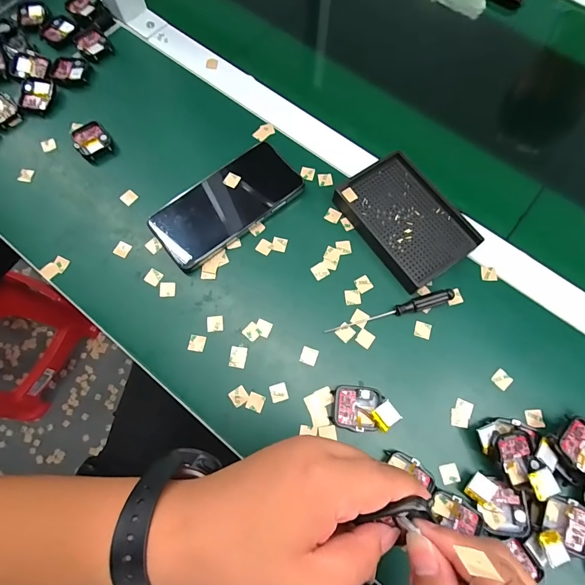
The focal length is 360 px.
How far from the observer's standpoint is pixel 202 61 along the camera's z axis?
46.4 cm

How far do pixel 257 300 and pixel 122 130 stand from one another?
0.273 meters

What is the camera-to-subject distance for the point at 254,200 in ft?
1.294

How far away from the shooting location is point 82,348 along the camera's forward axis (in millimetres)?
1048

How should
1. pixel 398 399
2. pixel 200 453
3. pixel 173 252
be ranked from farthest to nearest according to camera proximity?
pixel 173 252, pixel 398 399, pixel 200 453

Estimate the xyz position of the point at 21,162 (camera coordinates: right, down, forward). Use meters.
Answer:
(-0.316, -0.151, 0.417)

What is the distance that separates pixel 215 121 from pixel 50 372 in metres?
0.837

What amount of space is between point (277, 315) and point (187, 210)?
0.154 metres

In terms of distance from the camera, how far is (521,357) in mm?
351

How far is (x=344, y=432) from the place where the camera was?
13.00 inches

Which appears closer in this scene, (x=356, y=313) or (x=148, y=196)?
(x=356, y=313)

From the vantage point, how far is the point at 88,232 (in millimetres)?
400

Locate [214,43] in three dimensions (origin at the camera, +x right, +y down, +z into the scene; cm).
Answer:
(-13.8, -44.3, 63.4)

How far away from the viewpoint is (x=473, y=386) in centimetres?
34.1

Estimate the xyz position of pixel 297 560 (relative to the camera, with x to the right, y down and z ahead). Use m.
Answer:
(0.002, 0.128, 0.171)

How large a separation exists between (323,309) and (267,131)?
0.230 metres

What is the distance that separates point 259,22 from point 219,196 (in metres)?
0.478

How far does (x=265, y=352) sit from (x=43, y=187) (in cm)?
32.5

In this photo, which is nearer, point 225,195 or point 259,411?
point 259,411

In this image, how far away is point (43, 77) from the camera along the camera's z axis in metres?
0.441

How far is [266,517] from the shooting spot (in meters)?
0.173

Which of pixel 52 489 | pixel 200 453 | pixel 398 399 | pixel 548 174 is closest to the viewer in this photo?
pixel 200 453

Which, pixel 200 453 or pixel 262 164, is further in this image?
pixel 262 164
